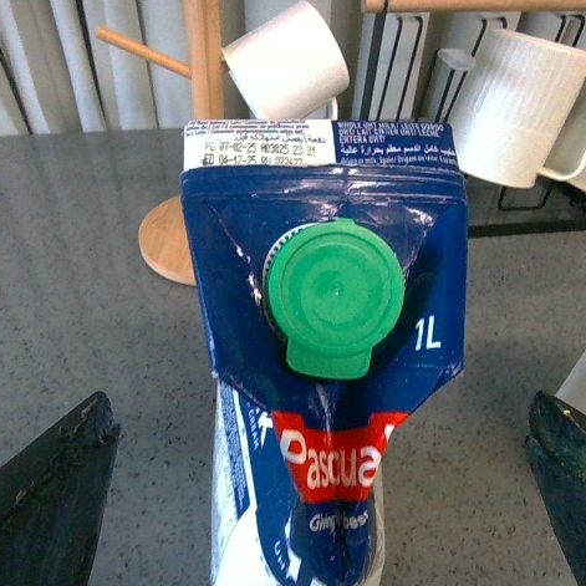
If the green cap @ (335, 281) and the cup are sorted by x with reverse=False, which ends up last, the green cap @ (335, 281) or the cup?
the cup
Using column numbers that increase to the right, is the column of the cup the bigger number compared with the green cap @ (335, 281)?
yes
Someone says the green cap @ (335, 281) is farther from the camera than the cup. Are they right?
no
